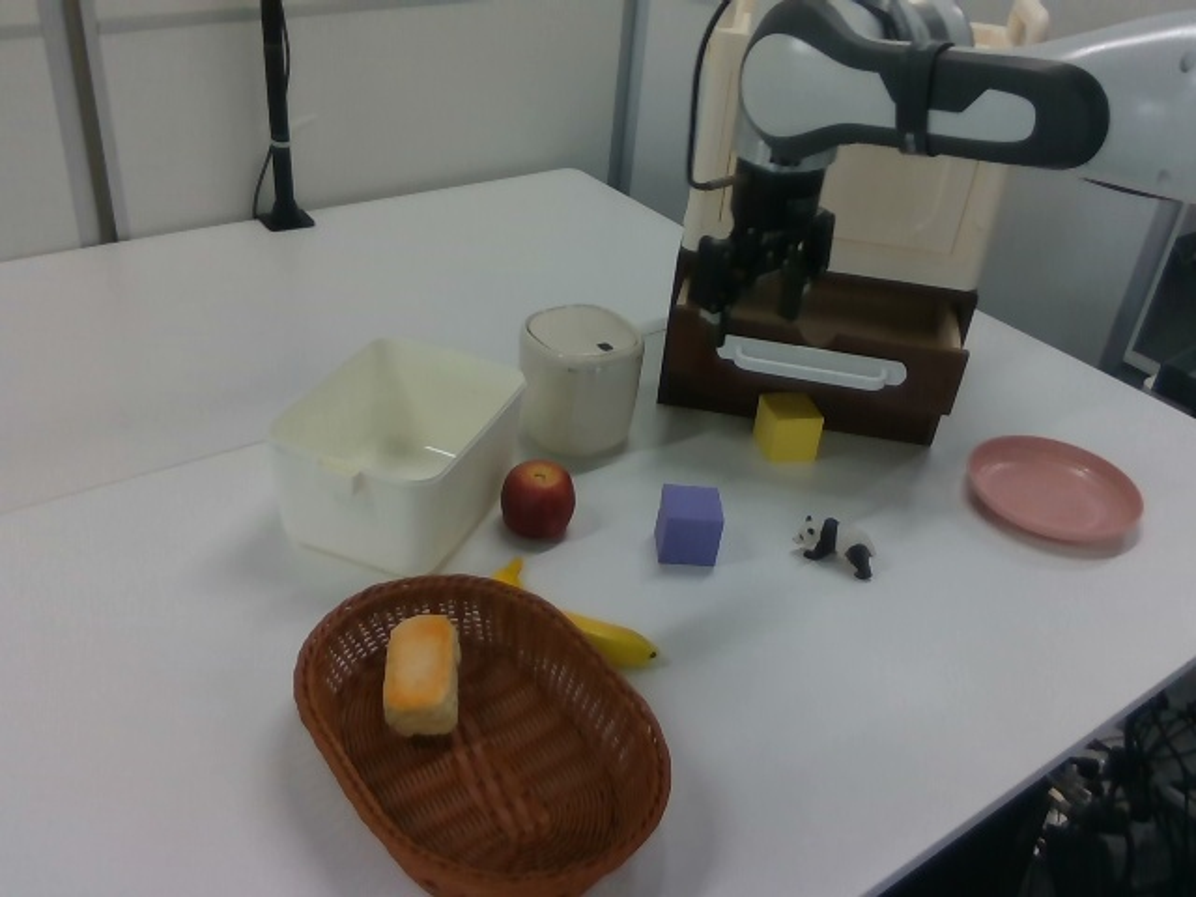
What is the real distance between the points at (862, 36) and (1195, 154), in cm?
21.4
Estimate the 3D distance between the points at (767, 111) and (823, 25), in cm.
6.4
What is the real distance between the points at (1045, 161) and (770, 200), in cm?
29.3
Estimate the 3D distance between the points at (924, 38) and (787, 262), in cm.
26.3
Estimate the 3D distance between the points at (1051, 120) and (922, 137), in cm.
8.0
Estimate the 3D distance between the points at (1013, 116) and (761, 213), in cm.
29.7
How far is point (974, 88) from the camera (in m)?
0.665
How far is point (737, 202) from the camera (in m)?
0.947
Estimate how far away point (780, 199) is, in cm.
92.2
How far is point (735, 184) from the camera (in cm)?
94.7
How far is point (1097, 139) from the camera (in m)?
0.638
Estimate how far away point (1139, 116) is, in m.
0.627
